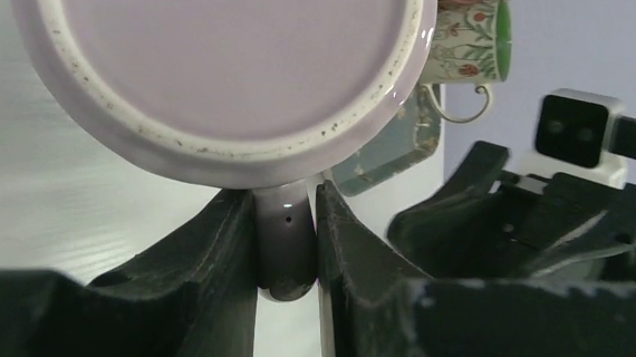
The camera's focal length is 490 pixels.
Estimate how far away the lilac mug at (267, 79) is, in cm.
11.1
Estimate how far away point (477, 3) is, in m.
0.536
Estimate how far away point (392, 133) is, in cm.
57.7
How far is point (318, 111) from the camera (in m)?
0.112
